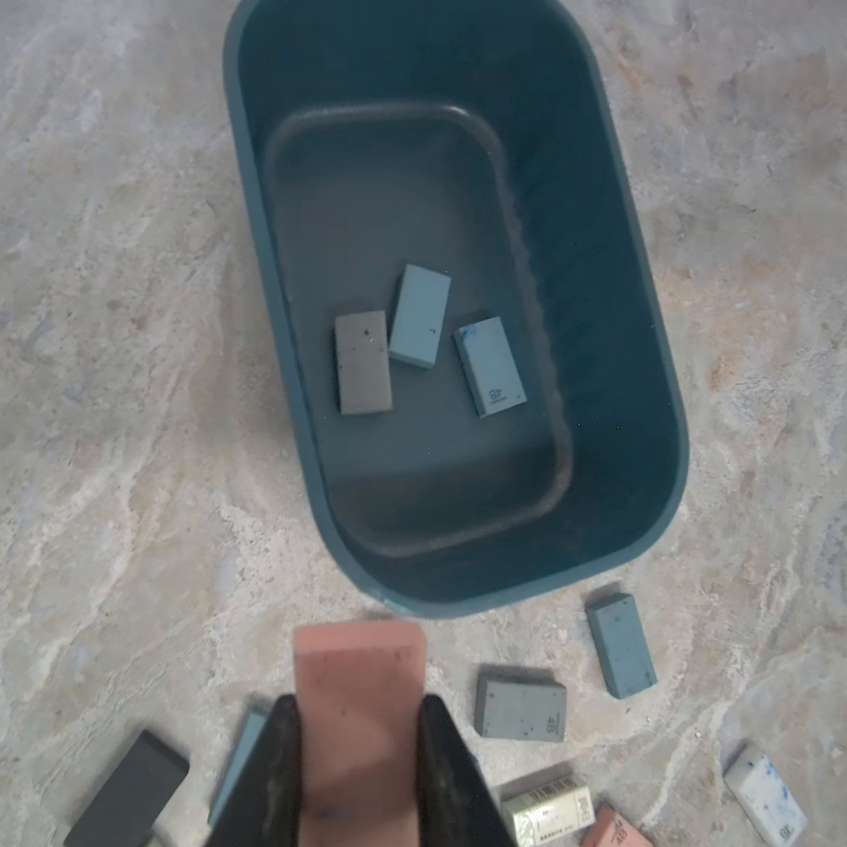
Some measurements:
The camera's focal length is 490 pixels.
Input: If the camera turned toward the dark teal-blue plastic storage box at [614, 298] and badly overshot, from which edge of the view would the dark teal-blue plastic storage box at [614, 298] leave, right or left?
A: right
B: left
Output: B: left
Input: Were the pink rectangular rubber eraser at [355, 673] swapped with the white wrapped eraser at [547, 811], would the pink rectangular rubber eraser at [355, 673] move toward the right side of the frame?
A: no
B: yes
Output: B: yes
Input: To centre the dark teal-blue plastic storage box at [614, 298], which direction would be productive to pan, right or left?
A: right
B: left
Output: A: right
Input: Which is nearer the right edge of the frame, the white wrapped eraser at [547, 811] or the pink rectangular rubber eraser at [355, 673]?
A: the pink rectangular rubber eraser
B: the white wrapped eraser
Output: B: the white wrapped eraser
